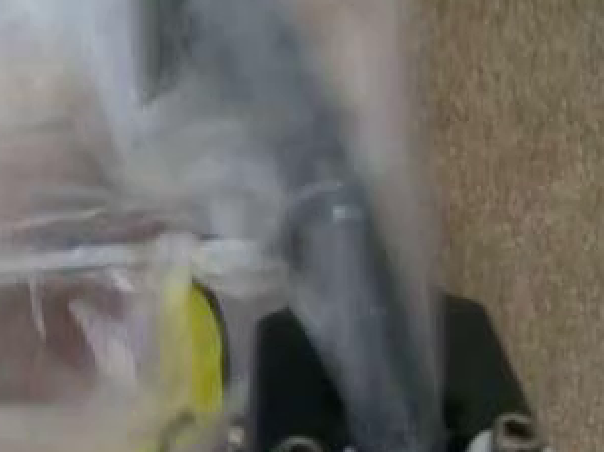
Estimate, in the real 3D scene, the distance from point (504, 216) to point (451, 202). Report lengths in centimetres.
About 2.7 cm
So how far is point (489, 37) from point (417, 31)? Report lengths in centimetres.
About 3.9 cm
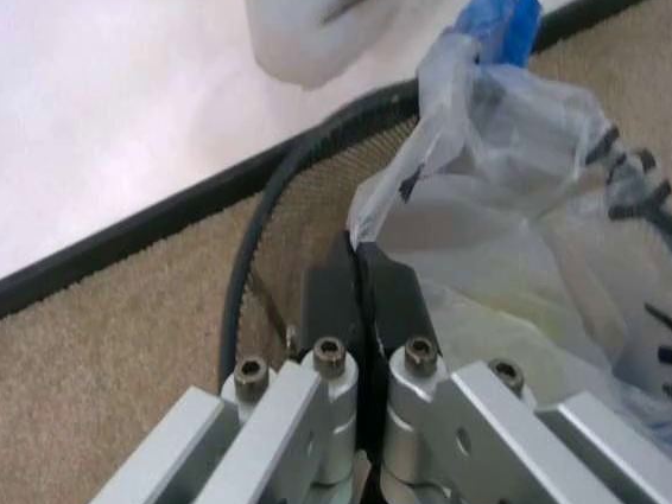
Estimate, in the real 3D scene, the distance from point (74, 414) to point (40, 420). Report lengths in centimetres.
About 3.8 cm
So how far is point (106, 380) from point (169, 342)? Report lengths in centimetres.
About 7.7 cm
